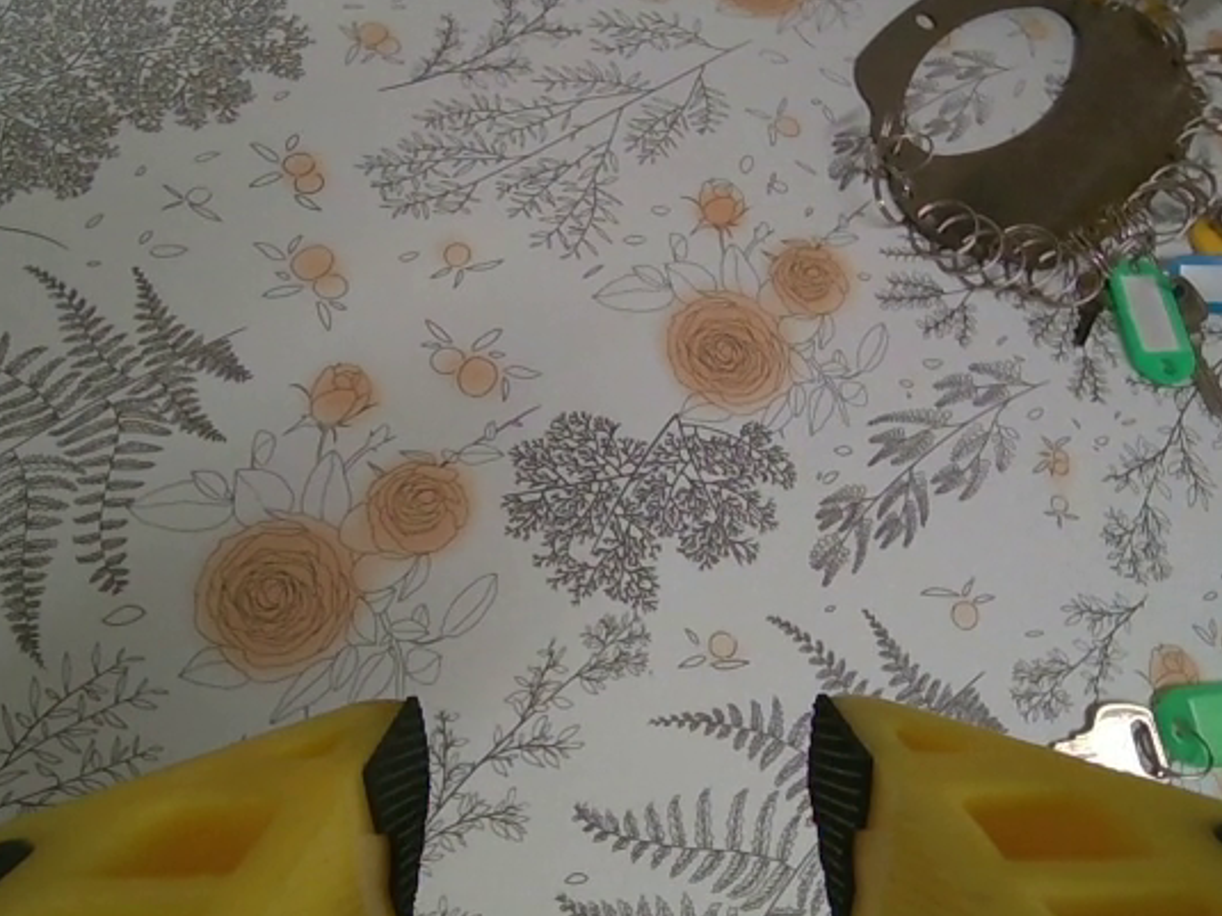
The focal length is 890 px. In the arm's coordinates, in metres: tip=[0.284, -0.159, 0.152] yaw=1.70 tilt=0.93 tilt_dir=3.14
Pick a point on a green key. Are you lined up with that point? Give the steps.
Green key: at (1218, 725)
Where the gripper would land if it went straight down: (527, 810)
Offset right in the picture ≈ 0.195 m
Offset up in the picture ≈ 0.020 m
Picture right, in the arm's axes = (cos(yaw), sin(yaw)) = (cos(1.70), sin(1.70)) = (-0.129, 0.992)
Picture up, in the arm's axes = (-sin(yaw), cos(yaw)) = (-0.992, -0.129)
Move = offset right × picture right + offset up × picture up = 0.195 × (-0.129, 0.992) + 0.020 × (-0.992, -0.129) = (-0.045, 0.191) m
Target = tip + move = (0.284, -0.159) + (-0.045, 0.191) = (0.239, 0.032) m
Distance to move = √((-0.045)² + 0.191²) = 0.196 m
Lined up (within 0.02 m)? 0.196 ≥ 0.02, so no
